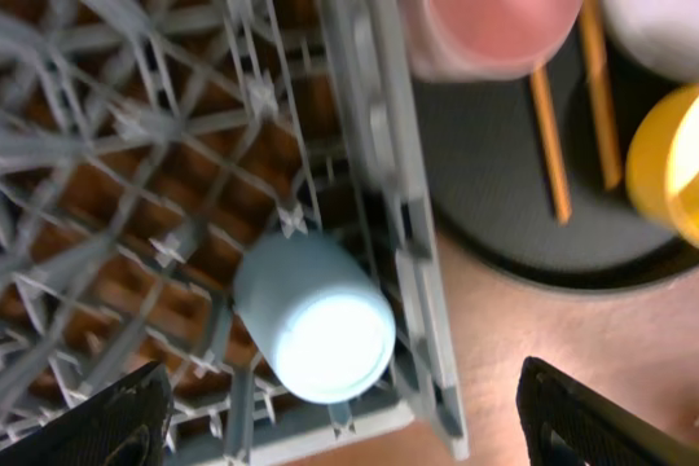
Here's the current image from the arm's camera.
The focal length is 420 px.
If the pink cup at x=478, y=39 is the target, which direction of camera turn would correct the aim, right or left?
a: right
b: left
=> a
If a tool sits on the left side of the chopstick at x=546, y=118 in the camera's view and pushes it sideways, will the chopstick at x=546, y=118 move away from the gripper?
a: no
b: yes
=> b
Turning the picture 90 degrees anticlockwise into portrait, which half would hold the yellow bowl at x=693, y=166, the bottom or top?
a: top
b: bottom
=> a
